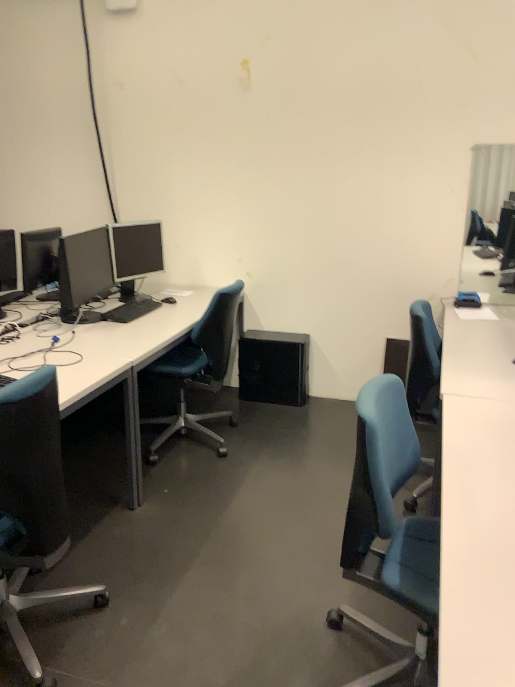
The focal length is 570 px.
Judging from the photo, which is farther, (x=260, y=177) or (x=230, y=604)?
(x=260, y=177)

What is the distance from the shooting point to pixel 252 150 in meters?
3.70

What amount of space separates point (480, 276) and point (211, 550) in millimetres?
2290

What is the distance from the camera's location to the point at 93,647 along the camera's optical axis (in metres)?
1.88

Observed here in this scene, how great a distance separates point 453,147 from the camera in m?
3.35

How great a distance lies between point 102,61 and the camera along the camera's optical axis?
3.82 m

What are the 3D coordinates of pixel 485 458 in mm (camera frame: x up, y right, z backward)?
(-337, 627, -1562)

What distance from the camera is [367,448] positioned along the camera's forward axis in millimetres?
1604

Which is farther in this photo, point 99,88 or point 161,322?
point 99,88

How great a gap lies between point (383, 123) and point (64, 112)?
7.26 feet

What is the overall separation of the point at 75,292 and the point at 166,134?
1.27 m

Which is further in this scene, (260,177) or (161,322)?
(260,177)

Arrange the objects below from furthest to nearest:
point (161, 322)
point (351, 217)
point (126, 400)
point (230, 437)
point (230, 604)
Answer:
point (351, 217), point (230, 437), point (161, 322), point (126, 400), point (230, 604)

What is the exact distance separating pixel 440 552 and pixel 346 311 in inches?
104

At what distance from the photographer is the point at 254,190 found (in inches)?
149

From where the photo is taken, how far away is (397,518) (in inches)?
63.2

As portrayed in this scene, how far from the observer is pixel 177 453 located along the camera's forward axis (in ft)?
10.5

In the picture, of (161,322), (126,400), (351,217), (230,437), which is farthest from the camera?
(351,217)

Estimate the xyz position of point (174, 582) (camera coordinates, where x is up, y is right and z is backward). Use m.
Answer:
(-0.94, -0.31, -2.17)

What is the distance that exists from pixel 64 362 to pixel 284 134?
2086 mm

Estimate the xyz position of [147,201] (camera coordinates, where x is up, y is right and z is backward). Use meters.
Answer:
(0.95, -0.77, -4.02)

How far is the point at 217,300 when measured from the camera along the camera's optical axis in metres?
3.05

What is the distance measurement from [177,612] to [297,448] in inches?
53.9
